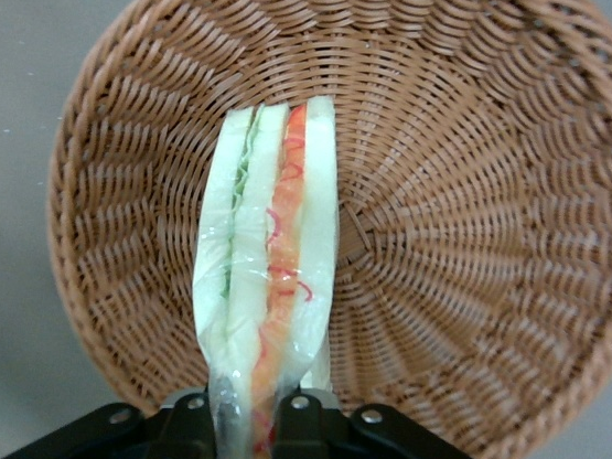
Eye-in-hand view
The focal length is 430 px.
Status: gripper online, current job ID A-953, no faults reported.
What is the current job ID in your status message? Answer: The current job ID is A-953.
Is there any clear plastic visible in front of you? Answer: Yes, there is clear plastic wrapping in view.
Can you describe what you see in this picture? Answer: A plastic-wrapped sandwich with green and orange-red fillings is at your gripper, over a round brown wicker basket on a grey surface.
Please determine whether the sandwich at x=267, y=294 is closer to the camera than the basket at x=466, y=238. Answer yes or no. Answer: yes
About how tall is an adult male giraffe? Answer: About 5 to 5.5 metres
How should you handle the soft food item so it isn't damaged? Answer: Grip it gently, without squeezing.
